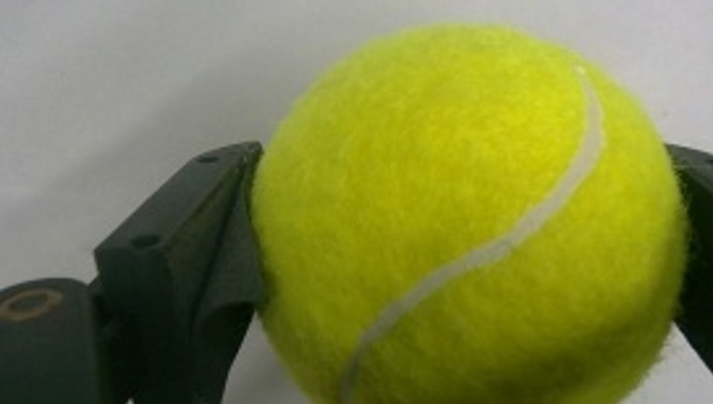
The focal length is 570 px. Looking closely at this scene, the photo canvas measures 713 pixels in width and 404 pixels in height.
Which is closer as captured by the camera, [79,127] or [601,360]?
[601,360]

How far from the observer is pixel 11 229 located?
13.4cm

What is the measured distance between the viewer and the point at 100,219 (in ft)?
0.447

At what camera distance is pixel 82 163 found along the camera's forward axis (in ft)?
0.444

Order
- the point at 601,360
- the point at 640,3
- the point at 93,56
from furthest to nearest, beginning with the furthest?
the point at 640,3 → the point at 93,56 → the point at 601,360

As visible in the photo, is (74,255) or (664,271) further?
(74,255)

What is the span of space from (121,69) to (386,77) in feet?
0.300

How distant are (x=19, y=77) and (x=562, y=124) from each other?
121 millimetres

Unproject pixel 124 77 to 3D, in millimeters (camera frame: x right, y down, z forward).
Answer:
(-51, -28, 136)

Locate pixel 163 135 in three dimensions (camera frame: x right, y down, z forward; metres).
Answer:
(-0.043, -0.015, 0.138)

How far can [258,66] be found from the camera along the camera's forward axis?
140mm

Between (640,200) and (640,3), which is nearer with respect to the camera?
(640,200)

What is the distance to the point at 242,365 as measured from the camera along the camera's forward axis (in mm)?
142

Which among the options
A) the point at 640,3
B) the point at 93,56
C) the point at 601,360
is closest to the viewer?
the point at 601,360

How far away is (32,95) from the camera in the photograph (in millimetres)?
134

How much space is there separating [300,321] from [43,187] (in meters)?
0.094

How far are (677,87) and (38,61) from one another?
0.165 meters

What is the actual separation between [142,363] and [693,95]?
161 millimetres

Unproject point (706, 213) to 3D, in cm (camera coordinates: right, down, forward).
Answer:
(4.5, 0.1, 6.7)

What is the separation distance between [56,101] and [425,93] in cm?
10.3

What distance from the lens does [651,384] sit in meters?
0.159

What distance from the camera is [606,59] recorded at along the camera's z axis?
0.505ft

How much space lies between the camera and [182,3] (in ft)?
0.451
